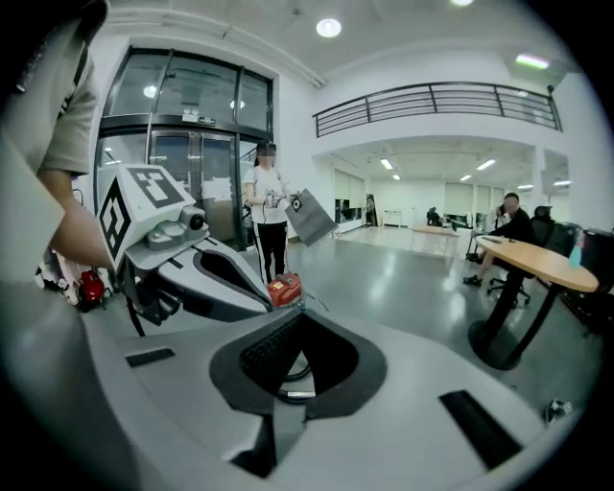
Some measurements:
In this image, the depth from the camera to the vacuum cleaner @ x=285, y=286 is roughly 0.93 m.
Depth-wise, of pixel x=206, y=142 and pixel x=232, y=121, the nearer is pixel x=206, y=142.
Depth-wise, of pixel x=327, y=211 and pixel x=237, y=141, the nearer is pixel x=237, y=141.
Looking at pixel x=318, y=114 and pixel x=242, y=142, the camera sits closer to pixel x=242, y=142.
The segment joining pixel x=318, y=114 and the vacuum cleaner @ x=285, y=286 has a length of 4.80 m.
